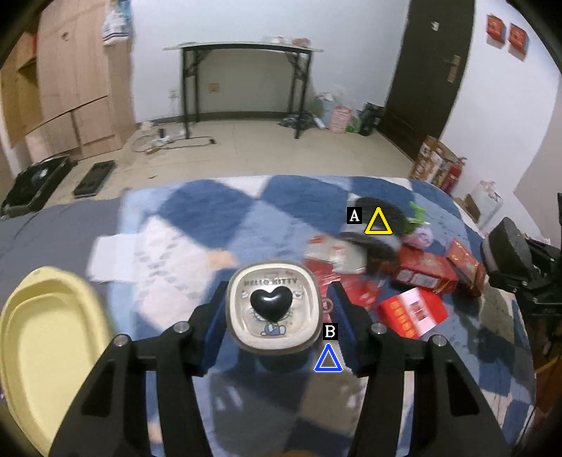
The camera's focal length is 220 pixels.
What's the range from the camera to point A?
around 20.4 cm
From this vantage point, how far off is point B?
around 17.5 cm
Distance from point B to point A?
around 14.4 cm
